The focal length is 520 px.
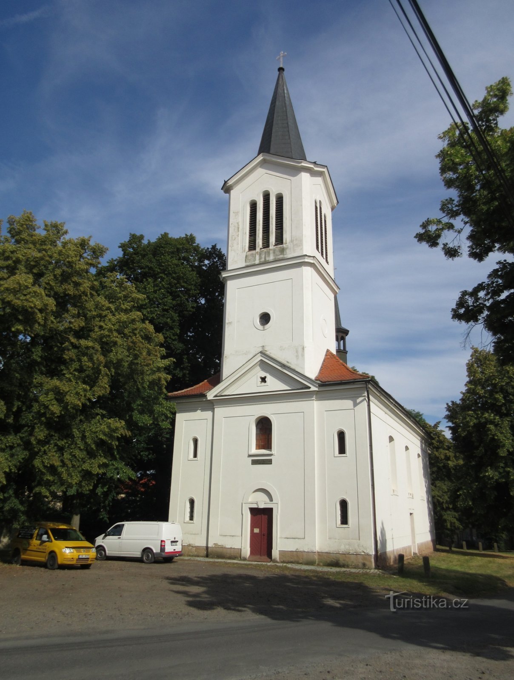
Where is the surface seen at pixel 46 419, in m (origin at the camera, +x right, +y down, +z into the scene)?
(-7.93, 2.99, 19.77)

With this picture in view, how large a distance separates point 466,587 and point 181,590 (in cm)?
1006

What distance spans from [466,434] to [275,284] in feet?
48.3

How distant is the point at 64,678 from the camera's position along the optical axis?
21.5 feet

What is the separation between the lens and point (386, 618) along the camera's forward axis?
11375 millimetres

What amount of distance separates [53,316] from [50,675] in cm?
1580

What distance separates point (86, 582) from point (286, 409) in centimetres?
1121

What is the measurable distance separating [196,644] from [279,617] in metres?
3.28

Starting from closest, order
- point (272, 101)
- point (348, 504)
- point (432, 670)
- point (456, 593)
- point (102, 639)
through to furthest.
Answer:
point (432, 670), point (102, 639), point (456, 593), point (348, 504), point (272, 101)

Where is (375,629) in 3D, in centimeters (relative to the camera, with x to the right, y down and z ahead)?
(227, 553, 1002)

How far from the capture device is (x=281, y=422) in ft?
77.2

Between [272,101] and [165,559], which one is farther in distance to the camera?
[272,101]

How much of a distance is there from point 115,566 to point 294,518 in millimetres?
7325

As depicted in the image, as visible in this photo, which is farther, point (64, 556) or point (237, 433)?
point (237, 433)

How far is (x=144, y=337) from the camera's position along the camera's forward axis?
2372 centimetres

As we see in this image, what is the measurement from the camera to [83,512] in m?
32.2

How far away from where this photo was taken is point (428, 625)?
35.6 feet

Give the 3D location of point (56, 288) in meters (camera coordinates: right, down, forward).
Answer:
(-7.73, -1.99, 20.20)

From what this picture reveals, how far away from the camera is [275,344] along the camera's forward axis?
25109 mm

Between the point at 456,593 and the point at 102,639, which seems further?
the point at 456,593

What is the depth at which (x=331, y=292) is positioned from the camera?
94.3 ft

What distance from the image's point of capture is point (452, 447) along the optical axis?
38.9m

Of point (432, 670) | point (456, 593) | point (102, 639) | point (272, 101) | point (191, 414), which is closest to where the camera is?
point (432, 670)
